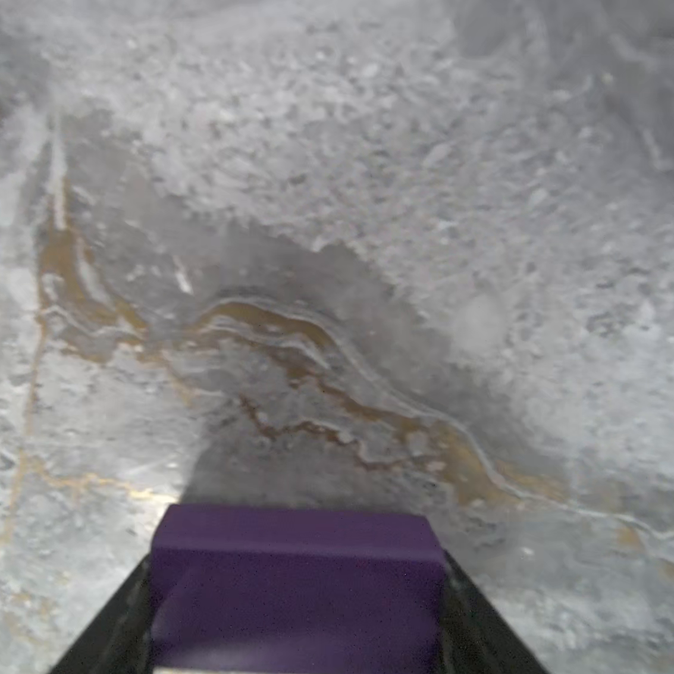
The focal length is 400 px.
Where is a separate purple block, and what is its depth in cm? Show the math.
Pixel: (301, 591)
Edges: (150, 584), (441, 598)
Span in pixels = √((441 - 150)² + (598 - 584)²) = 291 px
Real span ≈ 6.0 cm
Distance = focal length × real span / span in pixels = 400 × 6.0 / 291 = 8.2 cm
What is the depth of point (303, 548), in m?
0.081
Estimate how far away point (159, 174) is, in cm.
9.1
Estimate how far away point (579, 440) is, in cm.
9.7
